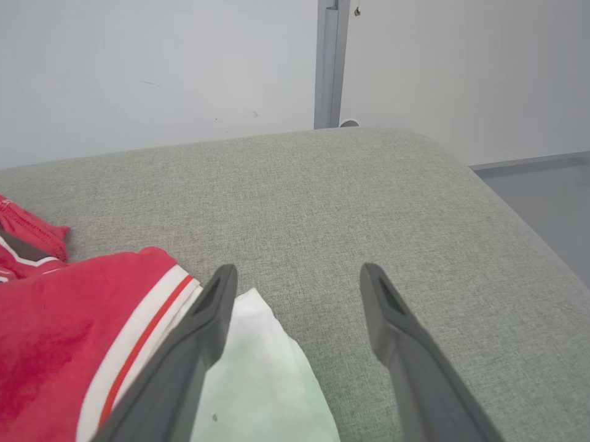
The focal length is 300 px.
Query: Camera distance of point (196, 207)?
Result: 255 millimeters
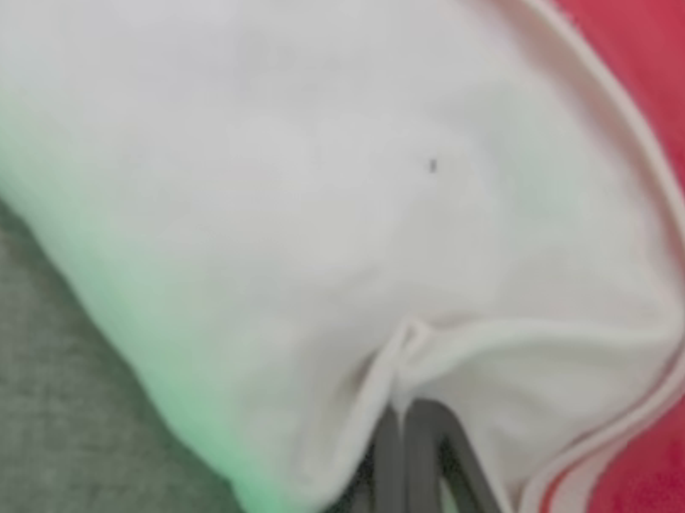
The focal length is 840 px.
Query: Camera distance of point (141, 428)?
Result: 90 millimeters
